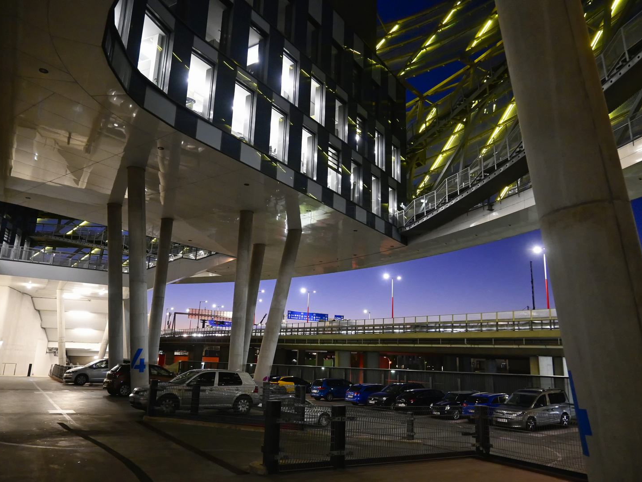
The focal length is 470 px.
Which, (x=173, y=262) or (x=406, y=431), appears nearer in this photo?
(x=406, y=431)

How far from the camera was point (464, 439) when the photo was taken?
11426 mm

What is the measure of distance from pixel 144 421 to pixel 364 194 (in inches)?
816

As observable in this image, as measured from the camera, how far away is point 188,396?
15333 millimetres

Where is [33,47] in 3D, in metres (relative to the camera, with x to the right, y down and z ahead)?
(-8.10, -5.44, 13.45)

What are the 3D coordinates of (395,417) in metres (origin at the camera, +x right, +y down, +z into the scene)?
(1.67, 3.95, 10.50)

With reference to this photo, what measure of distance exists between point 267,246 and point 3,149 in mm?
19101

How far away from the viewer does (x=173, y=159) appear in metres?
21.2

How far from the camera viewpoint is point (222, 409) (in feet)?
51.6

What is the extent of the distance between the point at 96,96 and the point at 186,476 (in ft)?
43.6

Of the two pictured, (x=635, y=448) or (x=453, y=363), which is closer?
(x=635, y=448)

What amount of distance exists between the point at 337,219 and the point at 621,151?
15242 mm

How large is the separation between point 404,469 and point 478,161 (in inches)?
812

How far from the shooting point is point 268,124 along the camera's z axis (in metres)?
23.7

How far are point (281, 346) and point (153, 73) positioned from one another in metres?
47.9

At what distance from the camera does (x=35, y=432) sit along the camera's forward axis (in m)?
12.1

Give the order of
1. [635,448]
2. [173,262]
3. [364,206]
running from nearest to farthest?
[635,448] < [364,206] < [173,262]

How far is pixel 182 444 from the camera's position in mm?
11051

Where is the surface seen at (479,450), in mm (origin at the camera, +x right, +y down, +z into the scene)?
(3649, 4829, 10719)

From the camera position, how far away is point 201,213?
29225 mm

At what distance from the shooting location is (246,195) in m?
25.1

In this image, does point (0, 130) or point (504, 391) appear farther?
point (504, 391)

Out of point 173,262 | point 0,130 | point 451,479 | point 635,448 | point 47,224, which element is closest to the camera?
point 635,448
